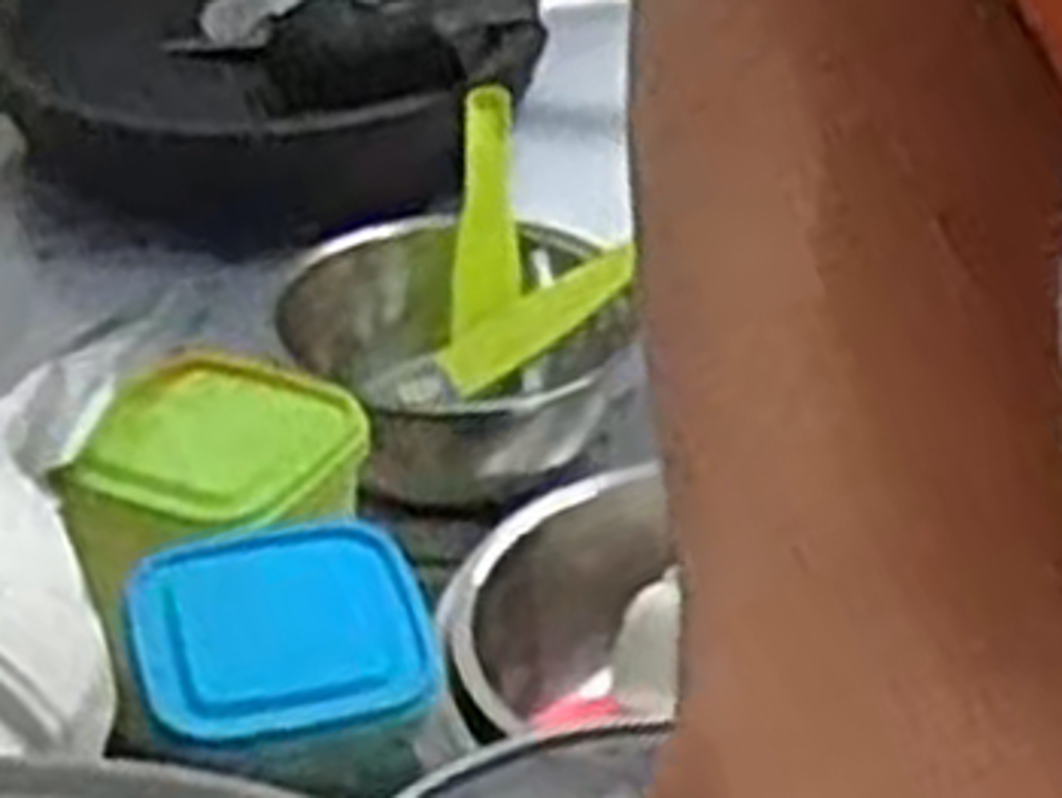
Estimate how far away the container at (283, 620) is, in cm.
78.0
